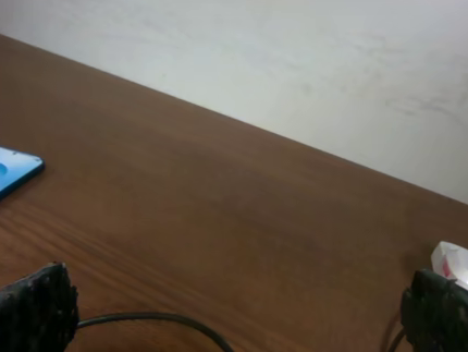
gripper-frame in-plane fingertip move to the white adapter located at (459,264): 206 mm to the right, then 163 mm down.
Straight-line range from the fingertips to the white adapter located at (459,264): 325 mm.
